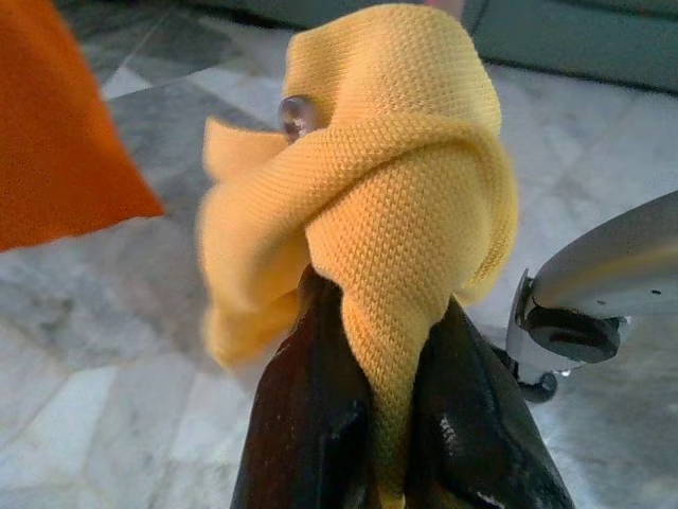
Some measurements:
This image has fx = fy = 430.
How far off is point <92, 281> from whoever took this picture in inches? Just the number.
31.1
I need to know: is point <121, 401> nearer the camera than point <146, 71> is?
Yes
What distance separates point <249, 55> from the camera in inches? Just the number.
41.5
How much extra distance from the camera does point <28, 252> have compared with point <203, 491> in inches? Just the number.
6.4
